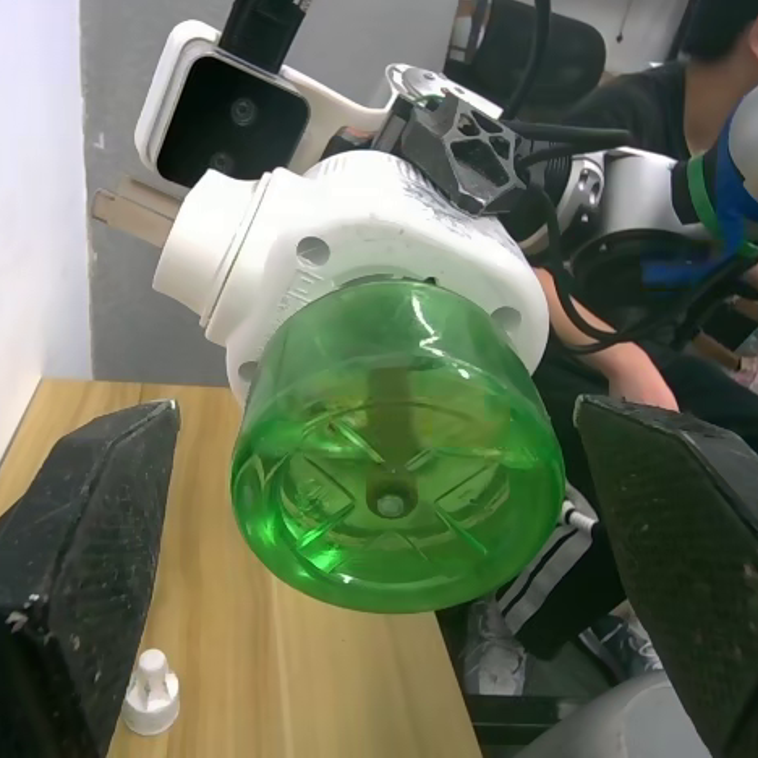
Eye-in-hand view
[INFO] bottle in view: Yes
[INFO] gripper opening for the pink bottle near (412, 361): Not found
